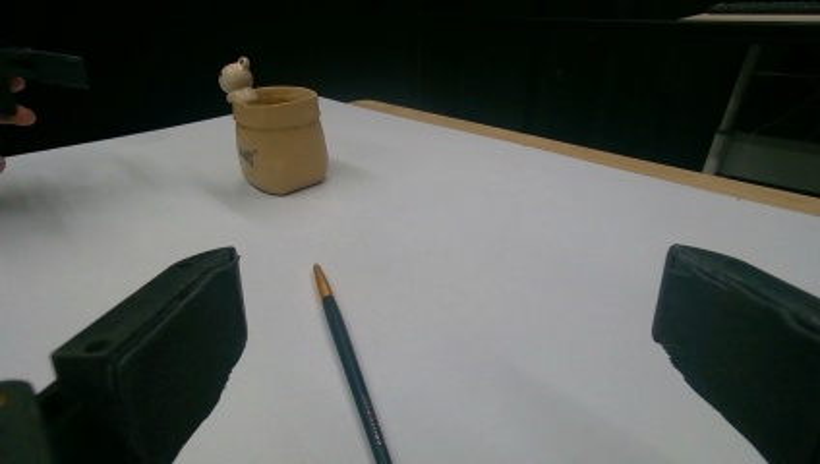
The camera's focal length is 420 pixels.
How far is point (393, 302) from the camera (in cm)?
23.5
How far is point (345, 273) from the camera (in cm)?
26.0
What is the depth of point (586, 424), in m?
0.167
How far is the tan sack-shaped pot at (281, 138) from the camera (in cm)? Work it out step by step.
True size ≈ 7.2 cm
Opposite edges: (236, 133), (320, 111)
Size in the image = √((320 - 236)² + (133 - 111)²) = 87 px
Depth = focal length × true size / size in the image = 420 × 7.2 / 87 = 34.8 cm
